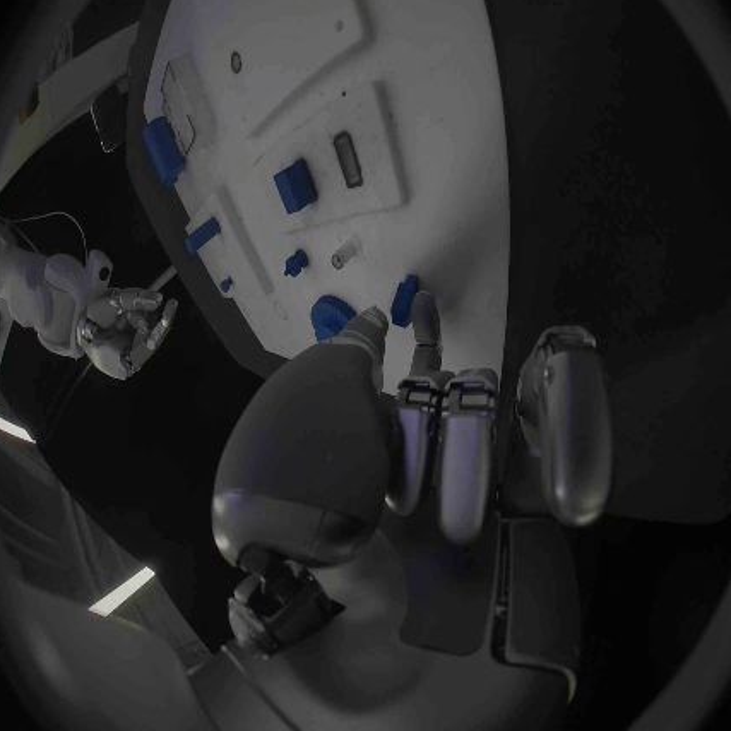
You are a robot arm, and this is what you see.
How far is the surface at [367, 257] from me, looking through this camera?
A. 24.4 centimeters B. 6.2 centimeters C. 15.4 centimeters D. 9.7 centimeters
C. 15.4 centimeters

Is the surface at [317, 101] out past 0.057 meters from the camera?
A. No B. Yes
B. Yes

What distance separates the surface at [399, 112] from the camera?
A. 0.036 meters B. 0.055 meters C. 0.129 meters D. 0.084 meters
D. 0.084 meters

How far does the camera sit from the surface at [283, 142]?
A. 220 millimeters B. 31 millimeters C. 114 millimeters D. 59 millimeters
C. 114 millimeters

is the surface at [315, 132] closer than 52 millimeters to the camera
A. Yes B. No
B. No

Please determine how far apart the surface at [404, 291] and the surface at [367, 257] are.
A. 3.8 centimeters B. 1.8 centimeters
A. 3.8 centimeters

